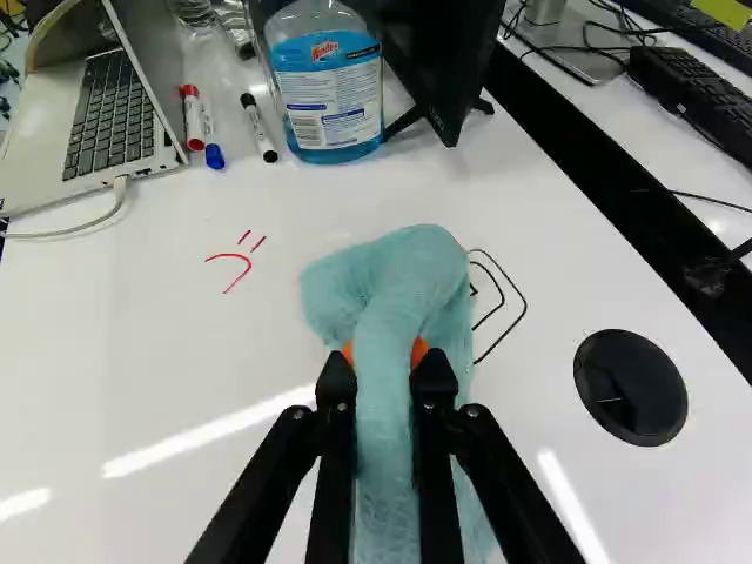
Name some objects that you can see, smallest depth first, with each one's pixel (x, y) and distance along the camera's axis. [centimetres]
clear plastic bottle: [324, 60]; 23.3 cm
black monitor: [441, 51]; 24.0 cm
white charging cable: [121, 182]; 30.1 cm
whiteboard marker: [213, 153]; 31.4 cm
whiteboard marker: [266, 147]; 31.8 cm
black keyboard: [113, 123]; 33.9 cm
whiteboard marker: [193, 107]; 34.7 cm
silver monitor stand: [552, 27]; 43.0 cm

